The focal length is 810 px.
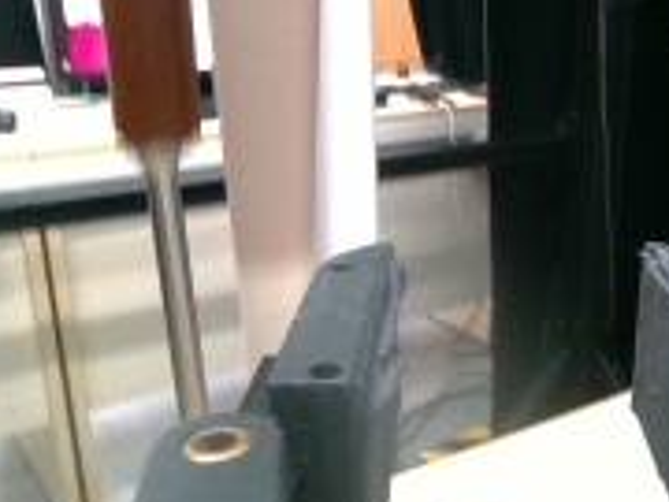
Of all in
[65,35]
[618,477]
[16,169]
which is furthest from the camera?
[65,35]

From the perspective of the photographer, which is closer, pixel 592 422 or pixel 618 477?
pixel 618 477

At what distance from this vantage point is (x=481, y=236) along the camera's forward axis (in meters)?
1.964

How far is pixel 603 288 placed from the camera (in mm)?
1497

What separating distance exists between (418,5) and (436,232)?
0.674 meters

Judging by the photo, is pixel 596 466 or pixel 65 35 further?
pixel 65 35

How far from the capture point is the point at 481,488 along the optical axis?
558mm

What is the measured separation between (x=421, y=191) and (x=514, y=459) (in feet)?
4.178

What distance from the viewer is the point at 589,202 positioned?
56.32 inches

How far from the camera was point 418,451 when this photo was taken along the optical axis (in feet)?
6.031

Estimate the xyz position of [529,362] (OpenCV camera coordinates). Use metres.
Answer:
(0.394, 0.224, 1.583)

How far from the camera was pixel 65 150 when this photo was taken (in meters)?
1.375

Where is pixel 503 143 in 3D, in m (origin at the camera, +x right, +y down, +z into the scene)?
(0.290, -0.184, 1.353)

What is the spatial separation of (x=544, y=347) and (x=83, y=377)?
87.1 centimetres

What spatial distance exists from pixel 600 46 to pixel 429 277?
739mm

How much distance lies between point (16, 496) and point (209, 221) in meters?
0.705

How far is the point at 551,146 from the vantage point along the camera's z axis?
140.2 centimetres

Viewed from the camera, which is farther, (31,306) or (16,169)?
(31,306)

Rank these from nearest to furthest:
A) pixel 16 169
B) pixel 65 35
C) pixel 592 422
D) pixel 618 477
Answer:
pixel 618 477
pixel 592 422
pixel 16 169
pixel 65 35

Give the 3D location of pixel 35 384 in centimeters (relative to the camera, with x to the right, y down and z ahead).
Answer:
(-51.1, 23.3, 147.7)

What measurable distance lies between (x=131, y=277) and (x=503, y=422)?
77.2 cm

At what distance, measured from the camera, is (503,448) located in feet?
1.982

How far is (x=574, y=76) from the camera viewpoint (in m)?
1.402
